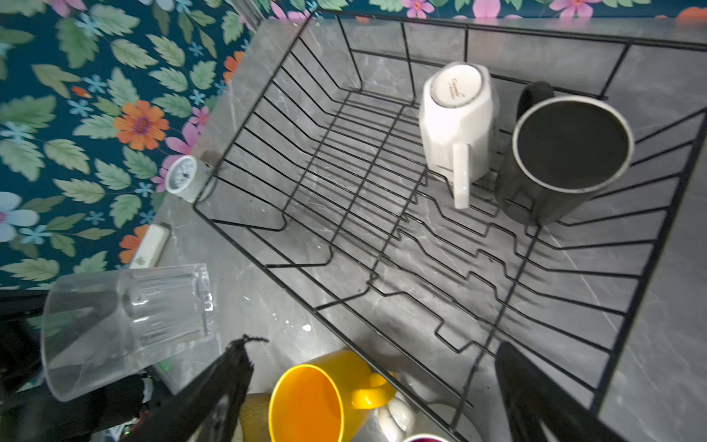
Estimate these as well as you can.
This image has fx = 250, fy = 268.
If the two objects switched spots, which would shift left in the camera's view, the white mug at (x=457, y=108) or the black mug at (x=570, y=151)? the black mug
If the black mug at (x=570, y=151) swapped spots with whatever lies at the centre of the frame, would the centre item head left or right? right
